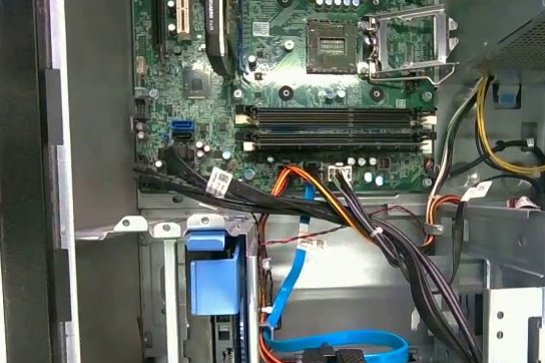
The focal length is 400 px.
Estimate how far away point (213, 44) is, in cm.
25.3
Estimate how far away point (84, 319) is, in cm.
22.2
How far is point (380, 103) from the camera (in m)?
0.332
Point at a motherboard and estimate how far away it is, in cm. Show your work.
Pixel: (257, 78)
Opposite edges: (135, 76), (433, 80)
Apparent size = sqrt((433 - 135)^2 + (80 - 76)^2) = 298 px
True size ≈ 24.4 cm
Distance = focal length * true size / apparent size = 400 * 24.4 / 298 = 32.8 cm
